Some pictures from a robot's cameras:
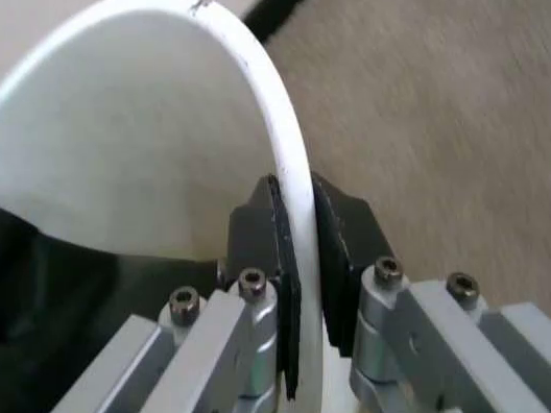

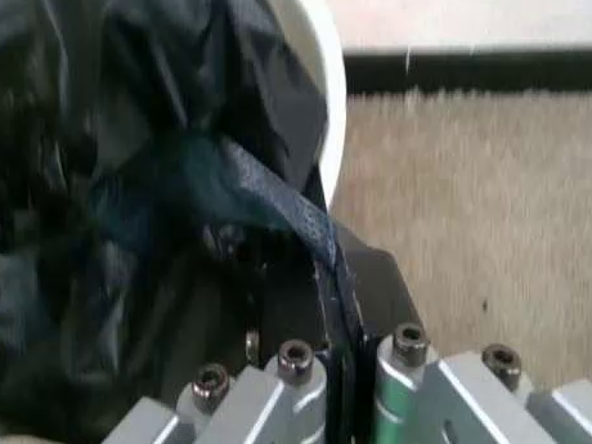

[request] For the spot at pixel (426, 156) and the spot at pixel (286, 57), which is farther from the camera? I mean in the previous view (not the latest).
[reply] spot at pixel (286, 57)
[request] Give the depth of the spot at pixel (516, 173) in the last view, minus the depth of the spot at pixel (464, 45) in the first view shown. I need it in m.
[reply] 0.111
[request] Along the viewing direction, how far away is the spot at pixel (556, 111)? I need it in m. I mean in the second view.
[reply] 0.542
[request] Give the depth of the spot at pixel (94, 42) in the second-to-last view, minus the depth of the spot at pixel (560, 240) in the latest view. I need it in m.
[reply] -0.314
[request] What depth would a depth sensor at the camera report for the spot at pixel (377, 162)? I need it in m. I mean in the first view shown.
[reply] 0.397
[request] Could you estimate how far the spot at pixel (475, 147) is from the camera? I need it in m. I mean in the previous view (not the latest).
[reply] 0.364
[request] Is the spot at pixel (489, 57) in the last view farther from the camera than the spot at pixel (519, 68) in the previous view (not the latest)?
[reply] Yes.
